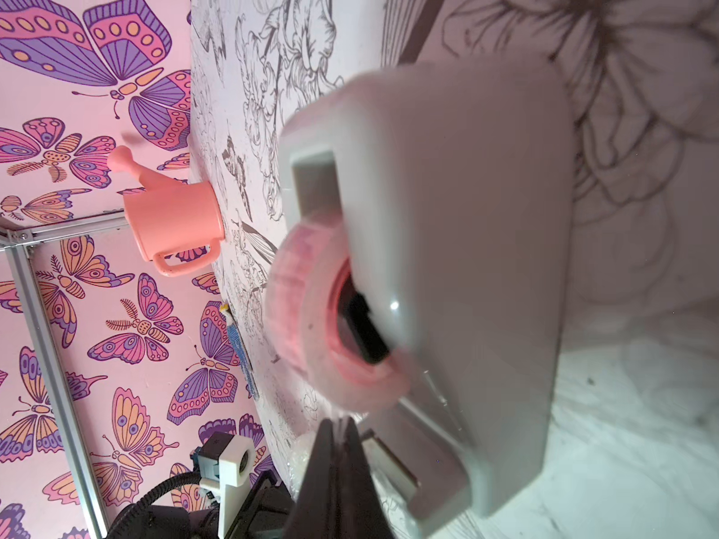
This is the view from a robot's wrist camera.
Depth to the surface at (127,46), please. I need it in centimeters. 30.4
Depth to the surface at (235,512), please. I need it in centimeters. 31.3
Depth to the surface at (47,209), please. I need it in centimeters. 58.8
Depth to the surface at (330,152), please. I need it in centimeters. 6.0
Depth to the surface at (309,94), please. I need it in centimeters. 15.2
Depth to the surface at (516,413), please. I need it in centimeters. 8.3
